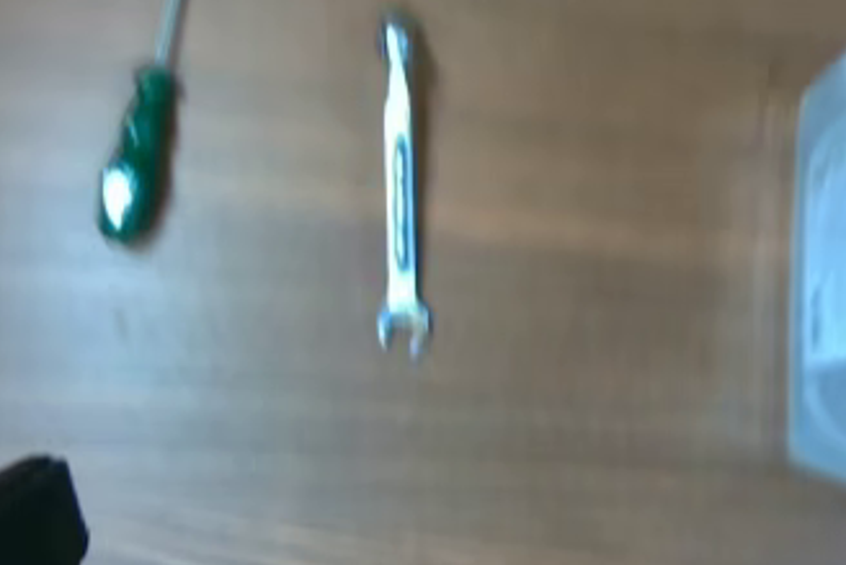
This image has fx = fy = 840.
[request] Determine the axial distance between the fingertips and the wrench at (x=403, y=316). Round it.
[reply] Roughly 0.21 metres.
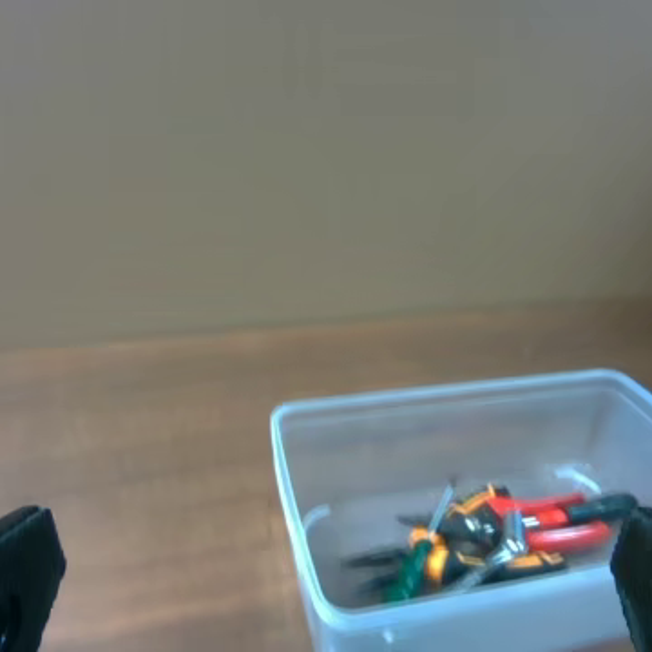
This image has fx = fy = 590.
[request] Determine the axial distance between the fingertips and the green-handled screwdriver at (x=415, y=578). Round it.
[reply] Roughly 0.22 metres.
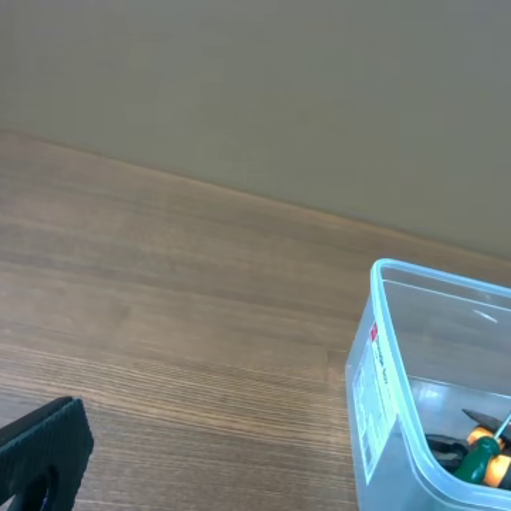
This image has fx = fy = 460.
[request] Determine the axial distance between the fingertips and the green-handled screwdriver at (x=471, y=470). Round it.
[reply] Roughly 0.13 metres.
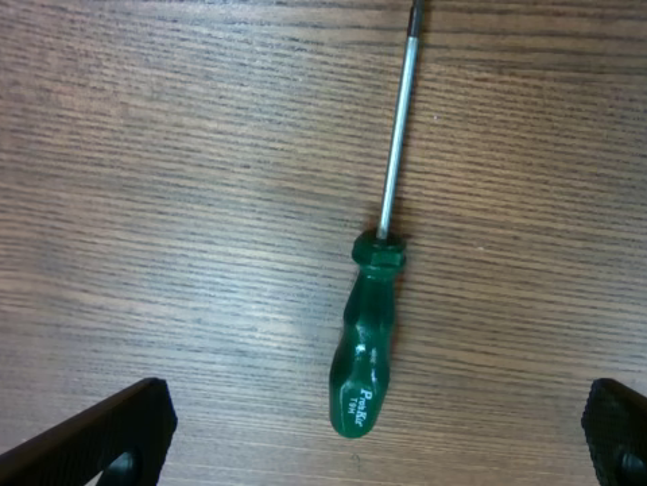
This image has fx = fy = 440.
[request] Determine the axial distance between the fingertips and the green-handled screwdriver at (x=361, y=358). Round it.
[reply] Roughly 0.03 metres.
